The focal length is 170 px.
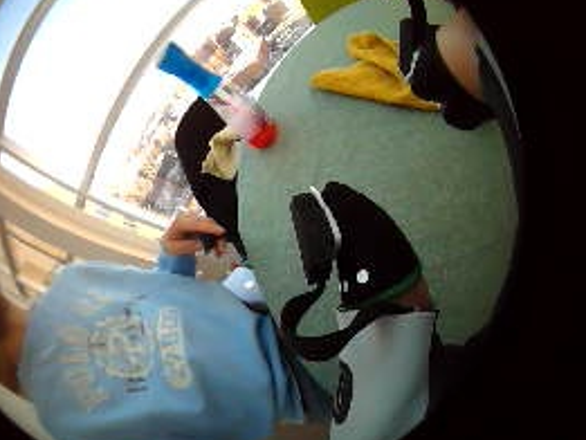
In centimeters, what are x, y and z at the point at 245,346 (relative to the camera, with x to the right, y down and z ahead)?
(-5.1, 18.8, 22.2)

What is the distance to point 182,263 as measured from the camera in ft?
1.024

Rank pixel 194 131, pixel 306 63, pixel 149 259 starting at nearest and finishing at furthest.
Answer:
pixel 306 63, pixel 194 131, pixel 149 259

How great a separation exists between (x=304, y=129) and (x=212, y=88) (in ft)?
0.578

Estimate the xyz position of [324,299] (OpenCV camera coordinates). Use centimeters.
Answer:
(3.8, 8.6, 19.1)

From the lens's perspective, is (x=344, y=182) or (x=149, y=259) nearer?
(x=344, y=182)

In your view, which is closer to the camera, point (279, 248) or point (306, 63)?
point (279, 248)

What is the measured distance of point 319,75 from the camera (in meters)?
0.256

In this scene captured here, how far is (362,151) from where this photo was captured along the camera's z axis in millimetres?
214

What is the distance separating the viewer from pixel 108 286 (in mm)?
201

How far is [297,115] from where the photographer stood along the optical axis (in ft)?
0.986

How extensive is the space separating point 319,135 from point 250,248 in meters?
0.205

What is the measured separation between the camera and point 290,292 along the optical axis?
0.696ft

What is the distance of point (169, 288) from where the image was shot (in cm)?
26.6

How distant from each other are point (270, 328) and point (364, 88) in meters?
0.372

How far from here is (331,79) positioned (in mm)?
245

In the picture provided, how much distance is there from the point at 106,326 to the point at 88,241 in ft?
3.481

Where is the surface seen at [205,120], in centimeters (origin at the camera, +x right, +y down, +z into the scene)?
(-36.0, -44.3, 61.3)

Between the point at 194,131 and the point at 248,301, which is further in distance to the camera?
the point at 194,131

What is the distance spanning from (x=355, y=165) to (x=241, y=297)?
28.9cm

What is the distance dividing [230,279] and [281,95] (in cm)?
44.4

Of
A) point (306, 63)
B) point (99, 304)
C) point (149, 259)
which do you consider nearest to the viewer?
point (99, 304)

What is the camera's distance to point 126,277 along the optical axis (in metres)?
0.234
